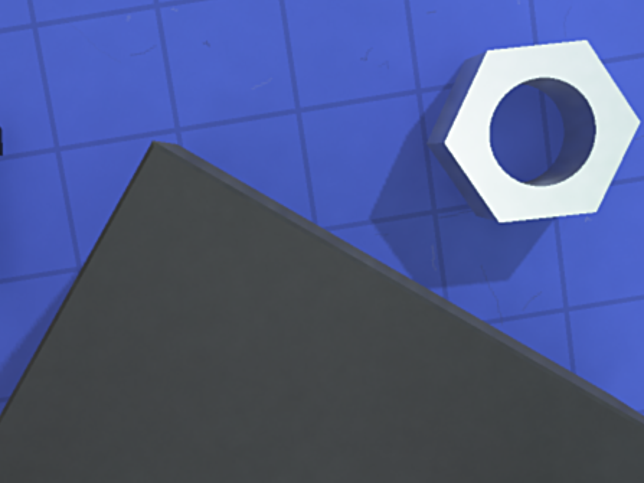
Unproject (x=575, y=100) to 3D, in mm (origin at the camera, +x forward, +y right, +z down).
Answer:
(217, 59, -33)

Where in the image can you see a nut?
(579,108)

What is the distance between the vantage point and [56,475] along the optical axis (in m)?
0.159

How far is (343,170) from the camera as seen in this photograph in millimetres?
227

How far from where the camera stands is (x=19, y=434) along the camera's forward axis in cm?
15.8

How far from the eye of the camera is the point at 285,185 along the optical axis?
22.6cm

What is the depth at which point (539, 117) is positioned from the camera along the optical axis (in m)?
0.231

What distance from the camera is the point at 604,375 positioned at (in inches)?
9.40

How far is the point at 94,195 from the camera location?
8.74 inches

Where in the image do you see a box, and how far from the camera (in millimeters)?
[290,456], 163 millimeters

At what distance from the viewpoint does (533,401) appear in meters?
0.166

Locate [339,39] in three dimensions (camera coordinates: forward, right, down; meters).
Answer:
(0.224, 0.004, -0.049)
